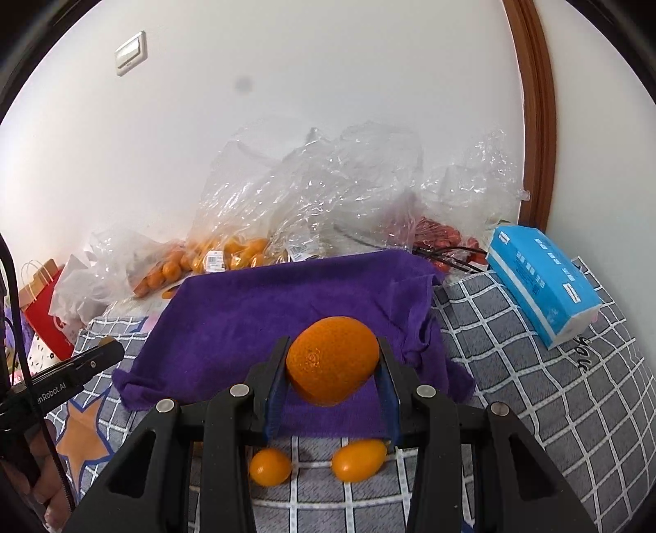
Quick one: pixel (530, 158) nearer the lens than pixel (127, 218)? Return JSON. -> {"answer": true}
How far back from the lens is the blue tissue pack at (541, 279) (centimetres)? Return JSON. -> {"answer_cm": 19.3}
What's the camera depth reading for the purple towel at (287, 304) (centimetres)? Return JSON. -> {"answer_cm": 31.6}
Estimate, in the real 3D scene, the distance from pixel (196, 264) to pixel (136, 342). (in centimetres) Return JSON. -> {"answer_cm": 18.3}
Depth reading at pixel (429, 340) (centimetres)? Return JSON. -> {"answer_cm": 20.3}
How much further from the lens than pixel (514, 254) is pixel (136, 342) (centimetres)? Return JSON. -> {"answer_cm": 5.9}
Given pixel (347, 235) and pixel (196, 264), return the one farther from the camera. Return JSON. -> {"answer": "pixel (196, 264)"}
